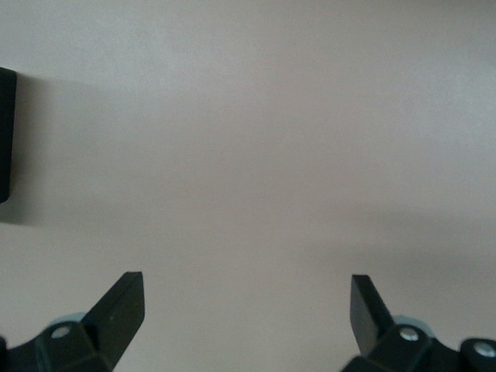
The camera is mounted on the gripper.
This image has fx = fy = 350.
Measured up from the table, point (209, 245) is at 0 mm.
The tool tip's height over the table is 416 mm.
